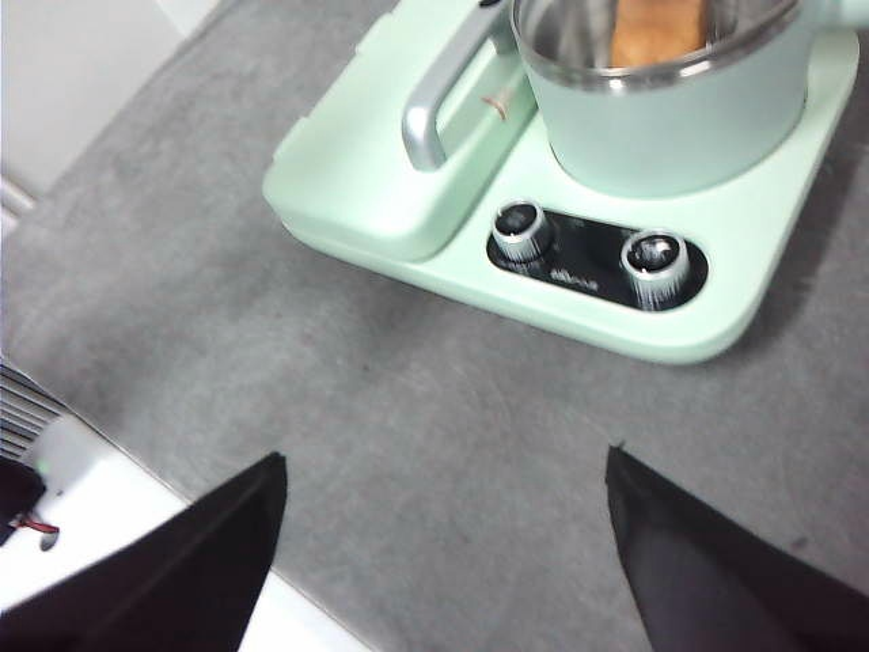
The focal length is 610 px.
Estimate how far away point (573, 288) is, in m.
0.352
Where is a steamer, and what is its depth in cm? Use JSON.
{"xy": [667, 117], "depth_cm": 31.2}
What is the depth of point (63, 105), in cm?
132.5
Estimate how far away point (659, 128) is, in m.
0.318
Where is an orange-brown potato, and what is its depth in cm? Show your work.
Position in the image: (659, 31)
Edges: (614, 33), (702, 33)
Size in the image = 702 - 614 = 88 px
Actual size ~ 4.5 cm
Depth = focal length * actual size / size in the image = 610 * 4.5 / 88 = 31.2 cm
